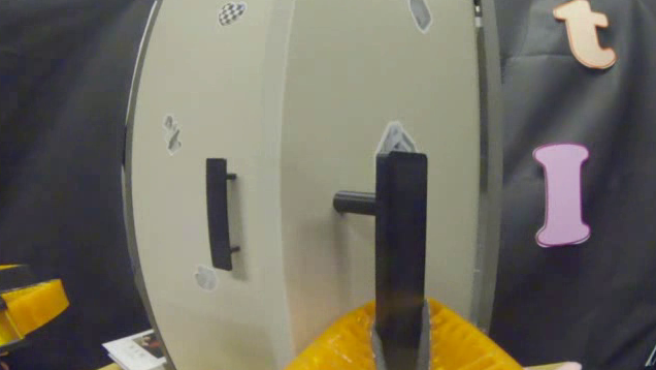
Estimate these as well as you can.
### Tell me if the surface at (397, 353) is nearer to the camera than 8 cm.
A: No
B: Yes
A

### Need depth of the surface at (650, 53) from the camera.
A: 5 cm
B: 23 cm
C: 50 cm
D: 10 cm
C

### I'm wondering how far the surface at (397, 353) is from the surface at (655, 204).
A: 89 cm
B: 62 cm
A

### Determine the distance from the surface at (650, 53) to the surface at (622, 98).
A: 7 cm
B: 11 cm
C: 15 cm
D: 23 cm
D

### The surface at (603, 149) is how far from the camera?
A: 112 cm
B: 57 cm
B

